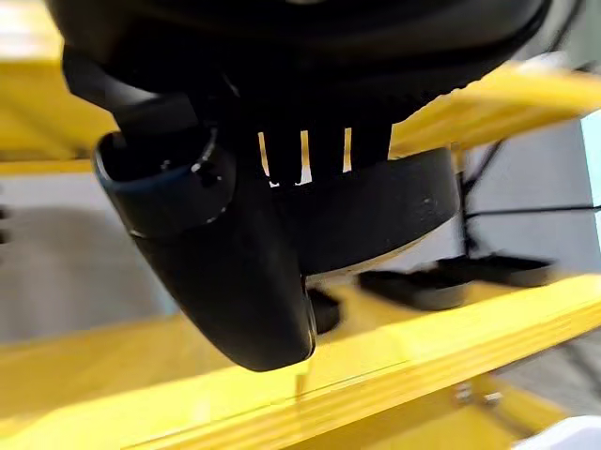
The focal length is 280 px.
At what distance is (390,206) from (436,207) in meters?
0.018

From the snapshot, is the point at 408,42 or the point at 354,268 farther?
the point at 354,268

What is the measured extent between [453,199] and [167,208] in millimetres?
90

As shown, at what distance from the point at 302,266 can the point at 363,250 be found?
0.77 inches

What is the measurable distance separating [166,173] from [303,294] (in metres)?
0.055

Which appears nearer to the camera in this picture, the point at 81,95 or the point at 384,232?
the point at 81,95

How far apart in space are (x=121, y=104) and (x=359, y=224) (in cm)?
6.6

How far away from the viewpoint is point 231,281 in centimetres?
7.2

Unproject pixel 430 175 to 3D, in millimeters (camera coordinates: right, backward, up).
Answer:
(43, -93, 19)

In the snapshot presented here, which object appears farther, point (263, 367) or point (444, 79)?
point (263, 367)

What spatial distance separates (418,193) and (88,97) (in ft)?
0.299

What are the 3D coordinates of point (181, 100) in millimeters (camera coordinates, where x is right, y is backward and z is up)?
(-25, -61, 28)

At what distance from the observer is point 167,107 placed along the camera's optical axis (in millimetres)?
61

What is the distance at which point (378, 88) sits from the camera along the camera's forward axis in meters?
0.069

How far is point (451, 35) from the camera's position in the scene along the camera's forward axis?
0.059m

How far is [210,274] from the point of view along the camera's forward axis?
7.1cm

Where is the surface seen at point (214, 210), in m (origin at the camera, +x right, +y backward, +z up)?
(-0.020, -0.067, 0.005)

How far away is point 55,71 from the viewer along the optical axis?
0.226 meters

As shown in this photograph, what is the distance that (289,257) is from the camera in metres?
0.083

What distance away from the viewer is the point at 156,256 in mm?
73

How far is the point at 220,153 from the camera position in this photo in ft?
0.212
